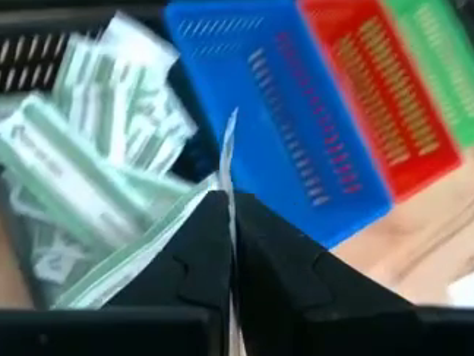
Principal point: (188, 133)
With axes x right, y down, z forward, give the vector in centimetres that goes from the camera to the green-striped packet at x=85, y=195.
[-4.2, 2.6, 19.7]
